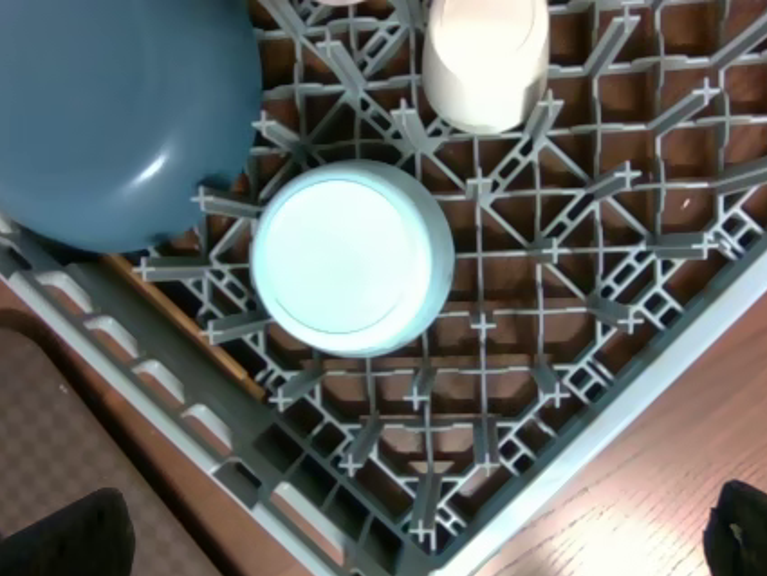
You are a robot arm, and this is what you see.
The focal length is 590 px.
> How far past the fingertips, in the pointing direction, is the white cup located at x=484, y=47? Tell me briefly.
It's 23.9cm.
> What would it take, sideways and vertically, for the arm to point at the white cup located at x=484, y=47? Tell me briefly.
Correction is 3.4cm to the right and 7.5cm up.
